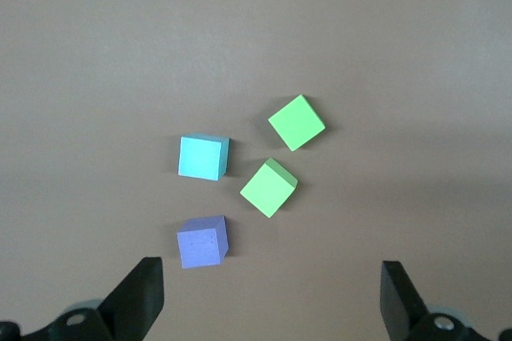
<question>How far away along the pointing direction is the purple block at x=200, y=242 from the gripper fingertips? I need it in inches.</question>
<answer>15.6</answer>
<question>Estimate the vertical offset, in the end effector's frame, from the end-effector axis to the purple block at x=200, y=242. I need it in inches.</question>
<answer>down 5.2</answer>
